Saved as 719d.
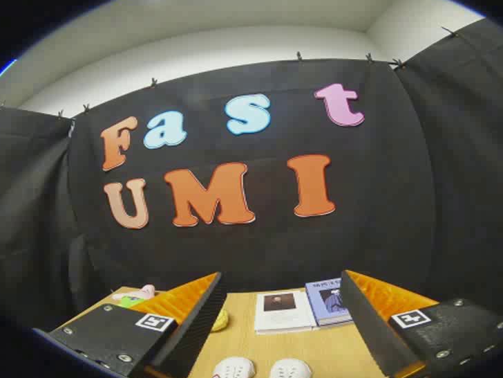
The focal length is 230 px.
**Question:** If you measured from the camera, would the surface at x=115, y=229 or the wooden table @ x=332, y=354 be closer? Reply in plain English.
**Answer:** In this photo, of the surface at x=115, y=229 and the wooden table @ x=332, y=354, the one closer to the camera is the wooden table @ x=332, y=354.

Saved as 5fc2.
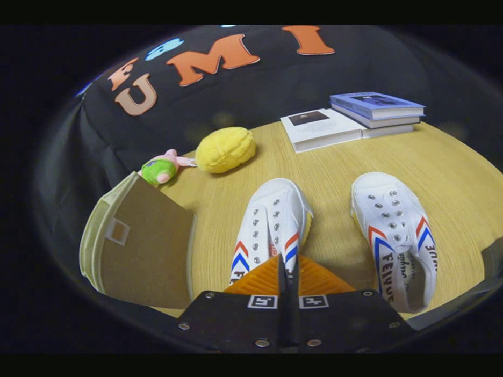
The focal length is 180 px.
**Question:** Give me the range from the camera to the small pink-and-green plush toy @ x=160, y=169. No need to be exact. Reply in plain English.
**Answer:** From the viewpoint of this photo, the small pink-and-green plush toy @ x=160, y=169 is 490 millimetres away.

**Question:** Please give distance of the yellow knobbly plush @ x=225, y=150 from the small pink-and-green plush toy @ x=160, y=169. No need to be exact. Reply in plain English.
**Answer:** Measured point to point, the yellow knobbly plush @ x=225, y=150 and the small pink-and-green plush toy @ x=160, y=169 are 263 millimetres apart.

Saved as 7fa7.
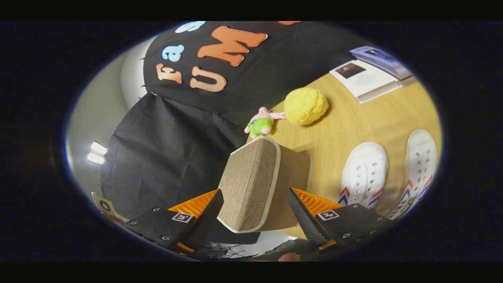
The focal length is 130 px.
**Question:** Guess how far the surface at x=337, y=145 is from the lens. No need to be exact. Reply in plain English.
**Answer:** The surface at x=337, y=145 appears at a camera distance of 259 millimetres.

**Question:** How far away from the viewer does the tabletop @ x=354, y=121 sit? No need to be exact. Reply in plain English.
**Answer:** Measured from the camera, the tabletop @ x=354, y=121 is 242 millimetres away.

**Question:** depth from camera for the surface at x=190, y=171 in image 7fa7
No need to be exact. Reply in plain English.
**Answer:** The camera depth at the surface at x=190, y=171 in image 7fa7 is 925 millimetres.

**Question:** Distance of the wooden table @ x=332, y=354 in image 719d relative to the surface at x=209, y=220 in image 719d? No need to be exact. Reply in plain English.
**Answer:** Going straight from the surface at x=209, y=220 in image 719d to the wooden table @ x=332, y=354 in image 719d covers 731 millimetres.

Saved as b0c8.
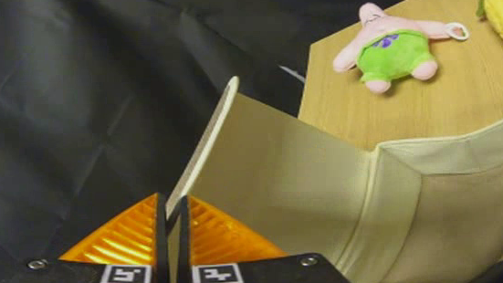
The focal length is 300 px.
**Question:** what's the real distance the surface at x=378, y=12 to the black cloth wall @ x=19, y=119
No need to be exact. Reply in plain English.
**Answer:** The surface at x=378, y=12 and the black cloth wall @ x=19, y=119 are 846 millimetres apart.

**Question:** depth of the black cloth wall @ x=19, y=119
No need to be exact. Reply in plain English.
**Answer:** The black cloth wall @ x=19, y=119 appears at a camera distance of 563 millimetres.

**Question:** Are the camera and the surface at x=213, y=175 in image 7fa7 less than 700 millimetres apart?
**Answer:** No.

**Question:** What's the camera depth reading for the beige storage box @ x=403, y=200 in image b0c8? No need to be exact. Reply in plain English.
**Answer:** The beige storage box @ x=403, y=200 in image b0c8 sits 268 millimetres from the camera.

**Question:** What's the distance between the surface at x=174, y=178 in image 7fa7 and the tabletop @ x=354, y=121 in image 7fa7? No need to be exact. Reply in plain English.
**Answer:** In the real scene, the surface at x=174, y=178 in image 7fa7 and the tabletop @ x=354, y=121 in image 7fa7 are separated by 1118 millimetres, point to point.

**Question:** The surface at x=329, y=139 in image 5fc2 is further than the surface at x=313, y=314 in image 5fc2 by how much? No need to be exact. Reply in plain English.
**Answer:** The surface at x=329, y=139 in image 5fc2 sits deeper in the scene than the surface at x=313, y=314 in image 5fc2, by 309 millimetres.

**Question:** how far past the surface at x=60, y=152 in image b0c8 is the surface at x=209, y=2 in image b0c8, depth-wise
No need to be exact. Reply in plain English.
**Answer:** The distance from the camera to the surface at x=209, y=2 in image b0c8 exceeds that to the surface at x=60, y=152 in image b0c8 by 191 millimetres.

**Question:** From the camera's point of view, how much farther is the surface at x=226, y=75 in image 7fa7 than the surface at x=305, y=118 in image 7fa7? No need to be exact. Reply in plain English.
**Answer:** Relative to the surface at x=305, y=118 in image 7fa7, the surface at x=226, y=75 in image 7fa7 is further back by 364 millimetres.

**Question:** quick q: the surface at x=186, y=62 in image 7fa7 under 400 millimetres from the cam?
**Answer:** No.

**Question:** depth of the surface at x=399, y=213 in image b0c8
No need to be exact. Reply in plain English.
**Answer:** Measured from the camera, the surface at x=399, y=213 in image b0c8 is 263 millimetres away.

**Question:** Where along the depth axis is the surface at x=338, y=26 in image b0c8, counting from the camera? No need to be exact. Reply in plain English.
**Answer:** Relative to the camera, the surface at x=338, y=26 in image b0c8 sits at a depth of 821 millimetres.

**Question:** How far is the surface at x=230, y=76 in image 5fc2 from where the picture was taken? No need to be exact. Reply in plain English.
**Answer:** By my estimate, the surface at x=230, y=76 in image 5fc2 is 595 millimetres from the camera.

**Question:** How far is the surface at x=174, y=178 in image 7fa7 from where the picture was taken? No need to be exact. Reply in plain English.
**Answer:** The estimated depth of the surface at x=174, y=178 in image 7fa7 from the camera is 836 millimetres.

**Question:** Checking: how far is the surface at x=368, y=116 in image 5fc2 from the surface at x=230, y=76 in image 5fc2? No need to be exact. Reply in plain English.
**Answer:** The actual distance between the surface at x=368, y=116 in image 5fc2 and the surface at x=230, y=76 in image 5fc2 is close to 583 millimetres.

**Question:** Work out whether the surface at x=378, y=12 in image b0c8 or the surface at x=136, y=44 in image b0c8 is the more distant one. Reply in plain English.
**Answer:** Of the surface at x=378, y=12 in image b0c8 and the surface at x=136, y=44 in image b0c8, the camera is farther from the surface at x=136, y=44 in image b0c8.

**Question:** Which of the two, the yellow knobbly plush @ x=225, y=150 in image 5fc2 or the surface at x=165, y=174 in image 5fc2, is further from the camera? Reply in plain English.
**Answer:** Comparing how far the yellow knobbly plush @ x=225, y=150 in image 5fc2 and the surface at x=165, y=174 in image 5fc2 are from the camera, the farther is the surface at x=165, y=174 in image 5fc2.

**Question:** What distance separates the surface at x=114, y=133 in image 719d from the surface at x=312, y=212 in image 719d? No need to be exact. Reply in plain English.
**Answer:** A string stretched from the surface at x=114, y=133 in image 719d to the surface at x=312, y=212 in image 719d would measure 1081 millimetres.

